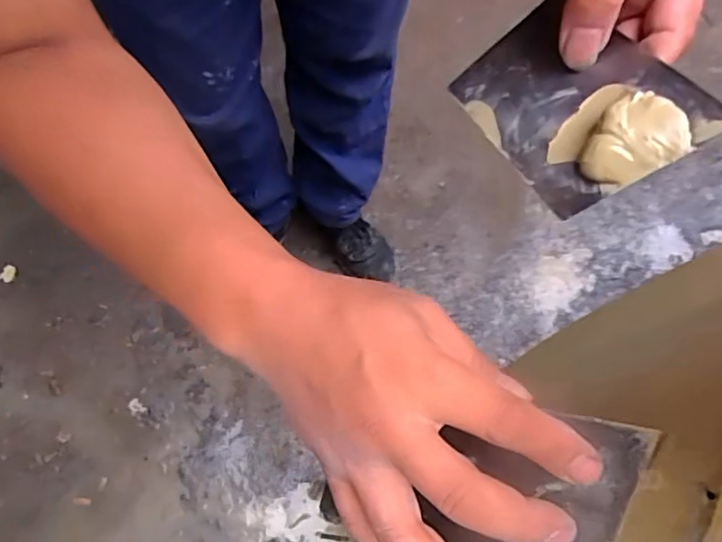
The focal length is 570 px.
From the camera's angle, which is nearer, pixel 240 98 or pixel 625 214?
pixel 240 98

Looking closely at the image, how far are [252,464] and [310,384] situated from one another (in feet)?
2.64

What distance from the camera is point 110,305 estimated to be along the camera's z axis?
106.8cm

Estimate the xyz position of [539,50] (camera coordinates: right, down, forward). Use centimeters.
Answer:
(9.3, -11.6, 33.6)

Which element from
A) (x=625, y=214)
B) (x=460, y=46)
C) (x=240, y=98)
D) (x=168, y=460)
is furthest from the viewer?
(x=460, y=46)

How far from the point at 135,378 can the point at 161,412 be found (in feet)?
0.28

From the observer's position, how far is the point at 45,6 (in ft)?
0.89

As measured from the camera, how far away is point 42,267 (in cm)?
109.2

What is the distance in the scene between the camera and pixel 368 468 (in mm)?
234

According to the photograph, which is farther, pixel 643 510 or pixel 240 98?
pixel 240 98

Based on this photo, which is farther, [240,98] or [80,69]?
[240,98]

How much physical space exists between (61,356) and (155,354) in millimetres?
183

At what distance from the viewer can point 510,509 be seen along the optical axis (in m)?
0.21

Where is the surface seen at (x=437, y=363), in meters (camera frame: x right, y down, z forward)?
(0.029, 0.037, 0.228)

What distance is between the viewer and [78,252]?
108.9cm

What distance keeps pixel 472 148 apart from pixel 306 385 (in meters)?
1.12

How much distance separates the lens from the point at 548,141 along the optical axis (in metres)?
0.31

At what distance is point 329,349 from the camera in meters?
0.23

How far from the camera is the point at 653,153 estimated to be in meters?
0.27

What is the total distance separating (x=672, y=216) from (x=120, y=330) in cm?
112.7

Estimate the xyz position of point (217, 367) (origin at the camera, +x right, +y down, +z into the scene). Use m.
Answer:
(-0.282, 0.190, 1.074)

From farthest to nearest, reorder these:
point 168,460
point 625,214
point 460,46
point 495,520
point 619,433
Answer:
point 460,46 > point 625,214 > point 168,460 > point 619,433 > point 495,520

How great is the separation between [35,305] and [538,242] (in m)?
1.01
